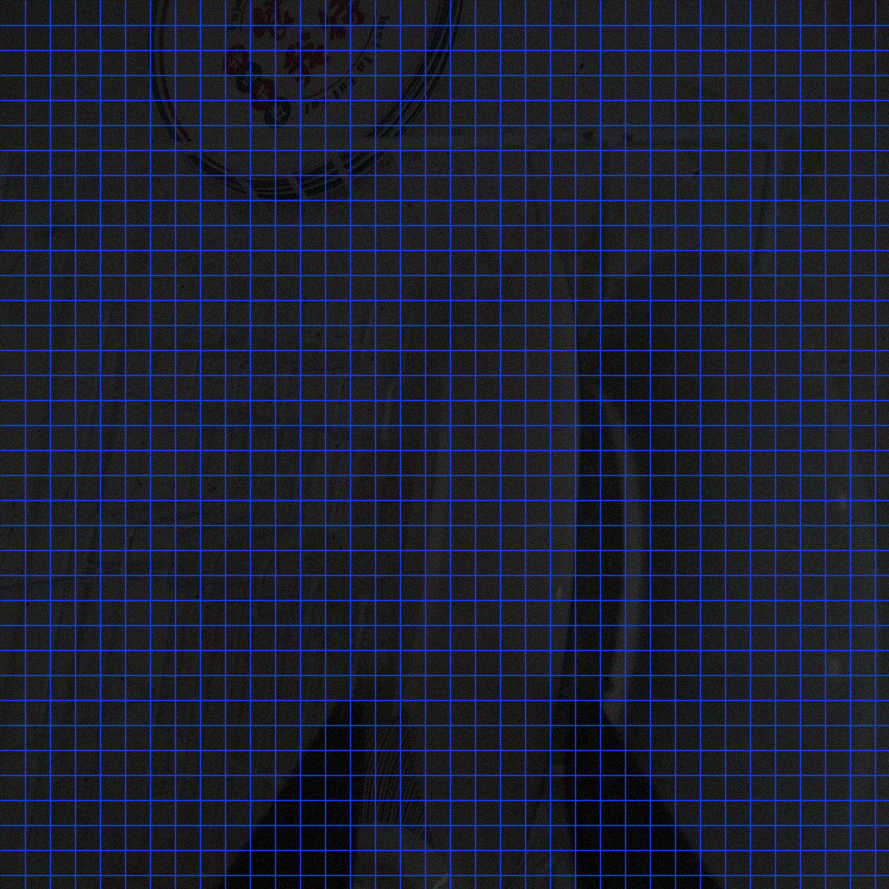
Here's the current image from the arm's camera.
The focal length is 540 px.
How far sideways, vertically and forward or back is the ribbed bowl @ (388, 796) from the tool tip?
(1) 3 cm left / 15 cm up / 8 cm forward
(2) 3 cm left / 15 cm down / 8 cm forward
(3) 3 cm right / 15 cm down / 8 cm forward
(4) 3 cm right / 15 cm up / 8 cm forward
(2)
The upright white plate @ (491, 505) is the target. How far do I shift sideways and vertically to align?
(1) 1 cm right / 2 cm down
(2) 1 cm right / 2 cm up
(2)
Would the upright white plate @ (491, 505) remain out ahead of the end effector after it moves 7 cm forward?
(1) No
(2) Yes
(1)
